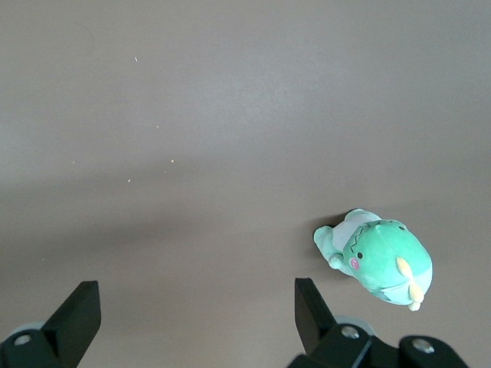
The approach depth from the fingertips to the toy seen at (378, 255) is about 24.8 centimeters.
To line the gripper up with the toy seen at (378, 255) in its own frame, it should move 21.7 centimeters to the right and 8.6 centimeters down.
